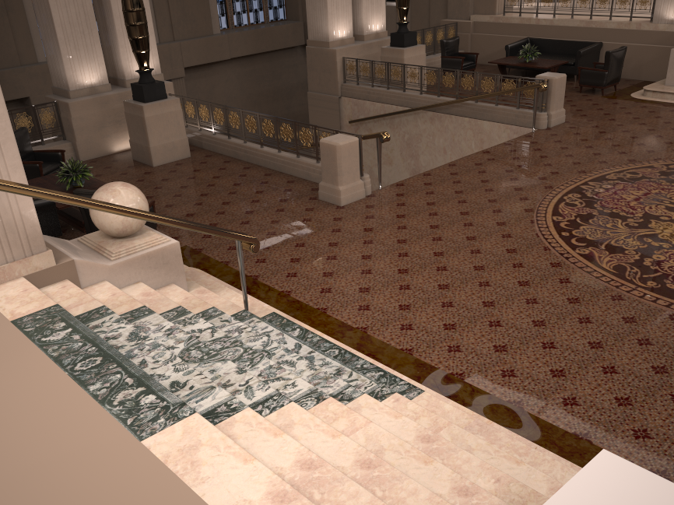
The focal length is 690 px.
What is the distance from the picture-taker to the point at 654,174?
31.2 ft

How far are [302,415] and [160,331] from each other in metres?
1.50

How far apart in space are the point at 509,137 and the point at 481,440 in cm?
901

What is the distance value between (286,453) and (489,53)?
15.9 meters

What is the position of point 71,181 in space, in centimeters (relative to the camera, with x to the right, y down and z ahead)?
(-339, -90, 884)

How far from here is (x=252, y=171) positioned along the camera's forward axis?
1063cm

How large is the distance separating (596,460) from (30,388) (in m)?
3.05

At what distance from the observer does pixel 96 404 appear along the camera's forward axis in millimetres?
3638

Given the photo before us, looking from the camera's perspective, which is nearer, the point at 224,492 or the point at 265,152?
the point at 224,492

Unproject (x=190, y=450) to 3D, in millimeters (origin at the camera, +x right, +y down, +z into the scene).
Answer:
(-712, 961, 3244)

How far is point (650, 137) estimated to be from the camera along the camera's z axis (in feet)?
36.4

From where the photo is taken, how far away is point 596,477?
10.3ft

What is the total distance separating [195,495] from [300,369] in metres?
1.86

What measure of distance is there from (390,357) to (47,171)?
22.4 feet

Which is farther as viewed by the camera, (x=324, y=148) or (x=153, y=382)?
(x=324, y=148)

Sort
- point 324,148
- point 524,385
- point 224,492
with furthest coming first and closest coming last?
point 324,148, point 524,385, point 224,492

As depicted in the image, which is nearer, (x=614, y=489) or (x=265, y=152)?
(x=614, y=489)

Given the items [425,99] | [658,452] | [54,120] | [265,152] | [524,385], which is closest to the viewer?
[658,452]

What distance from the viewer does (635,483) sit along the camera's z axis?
3104 mm

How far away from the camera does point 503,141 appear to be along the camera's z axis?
1248 cm

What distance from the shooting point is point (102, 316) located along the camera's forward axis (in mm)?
4851

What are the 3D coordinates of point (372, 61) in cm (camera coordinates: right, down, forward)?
(72, -386, 1442)

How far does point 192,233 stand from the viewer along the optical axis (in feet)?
27.8
